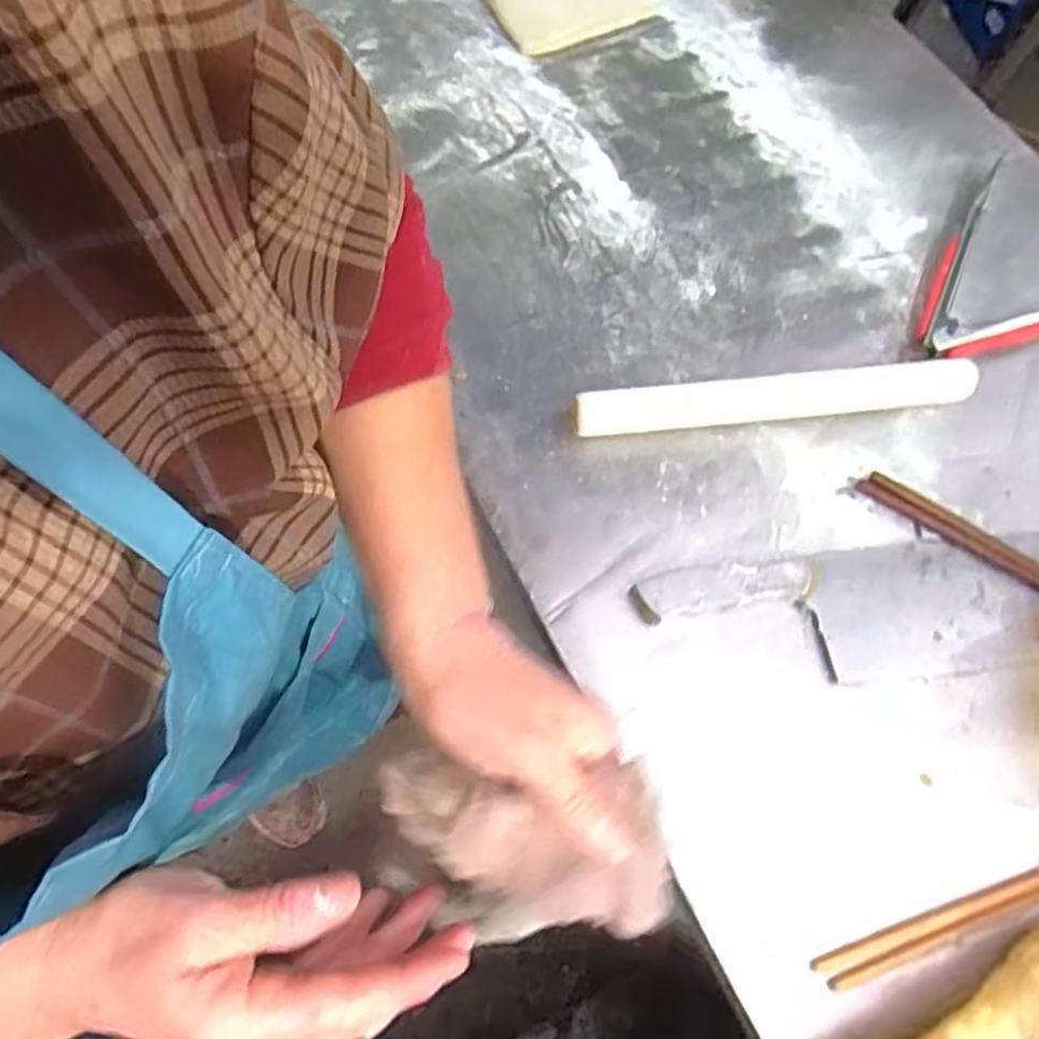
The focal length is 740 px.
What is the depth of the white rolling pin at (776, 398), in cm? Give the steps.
Edges: (573, 419), (978, 381)
Physical size ≈ 29.6 cm
Size in pixels = sqrt((978 - 573)^2 + (419 - 381)^2) = 407 px
Distance = focal length * physical size / size in pixels = 740 * 29.6 / 407 = 53.8 cm
